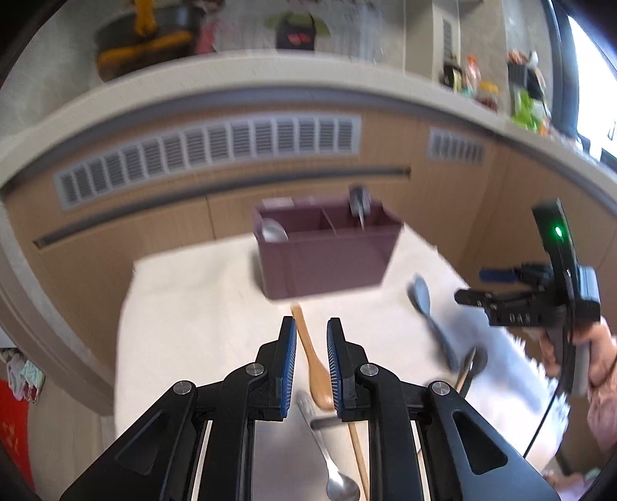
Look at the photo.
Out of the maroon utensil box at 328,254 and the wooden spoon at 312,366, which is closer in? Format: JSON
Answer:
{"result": "wooden spoon"}
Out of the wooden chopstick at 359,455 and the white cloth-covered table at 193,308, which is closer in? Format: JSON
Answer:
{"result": "wooden chopstick"}
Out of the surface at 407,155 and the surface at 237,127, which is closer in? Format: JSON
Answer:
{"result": "surface at 237,127"}
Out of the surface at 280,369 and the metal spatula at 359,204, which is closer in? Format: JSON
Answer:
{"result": "surface at 280,369"}
